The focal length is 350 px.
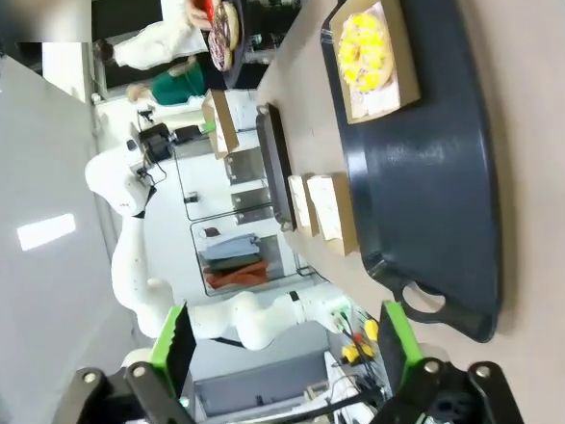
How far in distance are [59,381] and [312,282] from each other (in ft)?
11.539

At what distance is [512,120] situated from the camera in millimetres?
226

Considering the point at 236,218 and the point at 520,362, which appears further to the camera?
the point at 236,218

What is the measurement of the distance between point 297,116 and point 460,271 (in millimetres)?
569

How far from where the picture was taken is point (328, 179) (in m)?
0.622

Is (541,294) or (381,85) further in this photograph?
(381,85)

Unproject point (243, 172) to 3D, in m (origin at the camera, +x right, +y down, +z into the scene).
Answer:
(-0.502, -0.521, 4.518)

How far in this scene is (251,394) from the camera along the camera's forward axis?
189.77 inches

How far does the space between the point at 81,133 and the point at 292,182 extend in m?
3.523

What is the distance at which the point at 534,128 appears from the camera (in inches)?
8.11

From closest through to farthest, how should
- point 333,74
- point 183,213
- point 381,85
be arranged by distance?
point 381,85 → point 333,74 → point 183,213

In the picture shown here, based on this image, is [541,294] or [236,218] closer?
[541,294]

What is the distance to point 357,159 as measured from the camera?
49.9 cm

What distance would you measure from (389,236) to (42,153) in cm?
304.0

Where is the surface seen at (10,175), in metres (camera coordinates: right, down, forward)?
(-1.950, -0.264, 1.954)

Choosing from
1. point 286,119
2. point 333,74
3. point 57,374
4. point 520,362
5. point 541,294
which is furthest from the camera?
point 57,374

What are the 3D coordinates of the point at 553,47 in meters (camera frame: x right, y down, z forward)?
(0.184, -0.111, 0.165)

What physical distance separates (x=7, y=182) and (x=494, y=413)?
2.716 metres

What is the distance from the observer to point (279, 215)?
1.229 metres

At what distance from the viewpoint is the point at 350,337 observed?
1.081 metres

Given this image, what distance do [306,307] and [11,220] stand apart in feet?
6.993

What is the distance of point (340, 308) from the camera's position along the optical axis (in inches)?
44.55

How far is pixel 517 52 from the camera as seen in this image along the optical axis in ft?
0.655
